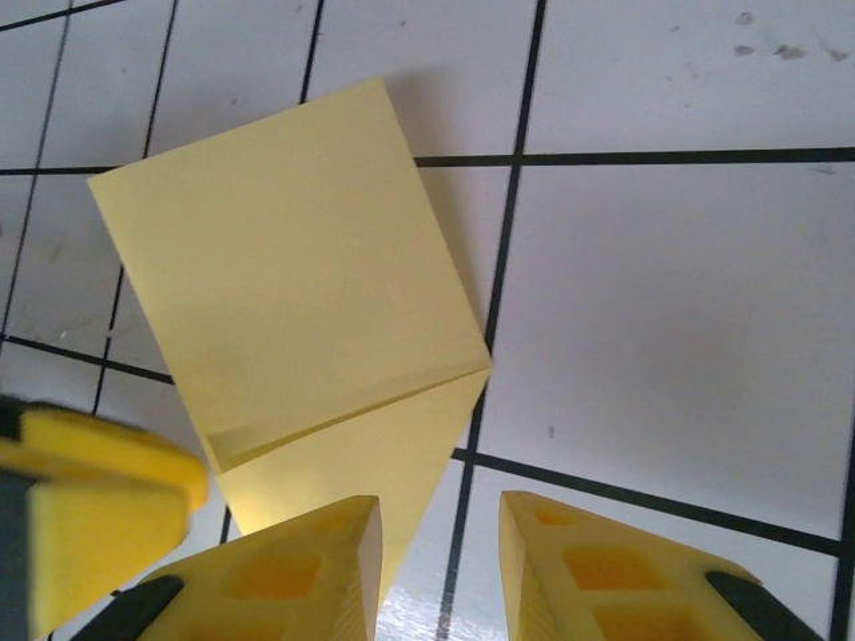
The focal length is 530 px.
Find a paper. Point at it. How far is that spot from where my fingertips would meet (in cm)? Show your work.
Where the fingertips would meet: at (438, 520), depth ≈ 9.3 cm
Paper: at (283, 250), depth ≈ 17.1 cm
Ahead = object depth - fingertip depth = 17.1 - 9.3 = 7.8 cm
Right of the fingertips ≈ -4.8 cm
Down from the fingertips ≈ -5.9 cm
Straight-line distance = sqrt(ahead^2 + right^2 + down^2) = sqrt(7.8^2 + (-4.8)^2 + (-5.9)^2) = 10.9 cm
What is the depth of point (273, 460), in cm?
17.1
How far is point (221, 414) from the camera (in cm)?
16.9
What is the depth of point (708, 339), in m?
0.146
